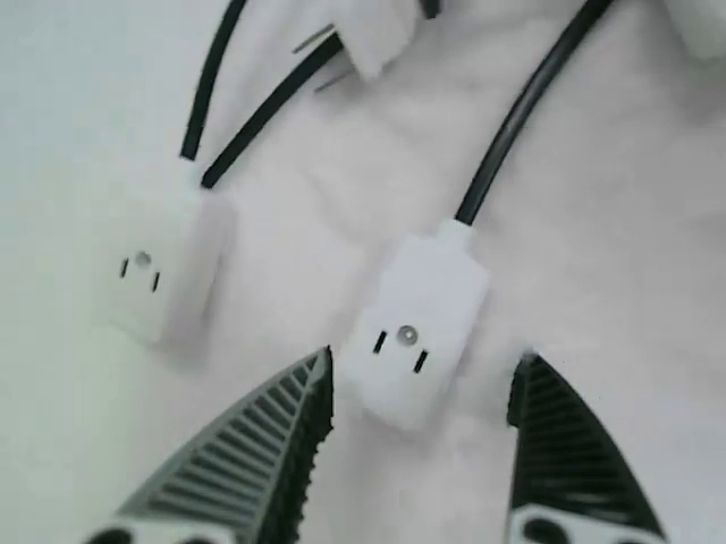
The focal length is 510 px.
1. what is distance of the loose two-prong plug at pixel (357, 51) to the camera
12.7 cm
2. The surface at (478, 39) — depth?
13.2 cm
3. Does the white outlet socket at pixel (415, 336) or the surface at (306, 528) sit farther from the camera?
the surface at (306, 528)
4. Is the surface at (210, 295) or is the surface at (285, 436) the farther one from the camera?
the surface at (210, 295)
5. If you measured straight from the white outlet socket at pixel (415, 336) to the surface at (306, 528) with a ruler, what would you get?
8.4 cm
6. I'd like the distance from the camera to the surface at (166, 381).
18.2 cm
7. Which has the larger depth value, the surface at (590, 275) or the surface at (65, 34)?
the surface at (65, 34)
